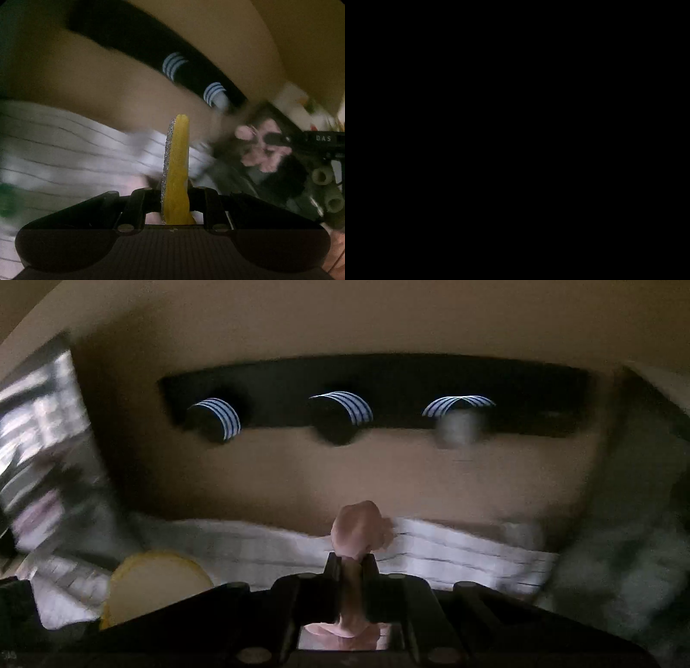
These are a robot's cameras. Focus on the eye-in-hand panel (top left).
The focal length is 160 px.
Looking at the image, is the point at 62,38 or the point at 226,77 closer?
the point at 62,38

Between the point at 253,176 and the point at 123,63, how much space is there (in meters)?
0.43

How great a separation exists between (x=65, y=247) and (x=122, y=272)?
0.03 metres

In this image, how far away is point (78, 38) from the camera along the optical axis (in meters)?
0.22

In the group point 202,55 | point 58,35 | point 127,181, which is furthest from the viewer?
point 127,181

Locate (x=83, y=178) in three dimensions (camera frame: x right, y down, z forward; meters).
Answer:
(-0.211, 0.084, 0.324)

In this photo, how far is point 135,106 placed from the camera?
1.168 feet

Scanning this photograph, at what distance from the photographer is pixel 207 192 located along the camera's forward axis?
0.318ft

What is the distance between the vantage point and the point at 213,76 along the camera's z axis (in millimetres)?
336

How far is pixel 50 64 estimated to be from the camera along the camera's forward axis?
21.6 centimetres

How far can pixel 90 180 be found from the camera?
1.102 ft

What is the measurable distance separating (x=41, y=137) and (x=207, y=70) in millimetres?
378

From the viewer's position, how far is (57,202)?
25.1 cm

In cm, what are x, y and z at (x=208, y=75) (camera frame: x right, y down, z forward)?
(7.0, -14.3, 32.8)

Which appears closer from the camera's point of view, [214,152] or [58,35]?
[58,35]

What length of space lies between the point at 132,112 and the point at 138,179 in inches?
7.02

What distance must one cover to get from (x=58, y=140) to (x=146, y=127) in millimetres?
214

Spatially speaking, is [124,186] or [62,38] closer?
[62,38]

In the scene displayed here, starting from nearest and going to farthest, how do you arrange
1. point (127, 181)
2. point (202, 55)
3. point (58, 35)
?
1. point (58, 35)
2. point (202, 55)
3. point (127, 181)

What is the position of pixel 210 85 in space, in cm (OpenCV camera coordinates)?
(7.8, -12.6, 34.2)

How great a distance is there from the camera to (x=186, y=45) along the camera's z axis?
0.28 meters

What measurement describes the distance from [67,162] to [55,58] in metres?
0.22

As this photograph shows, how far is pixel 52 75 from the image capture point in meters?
0.23
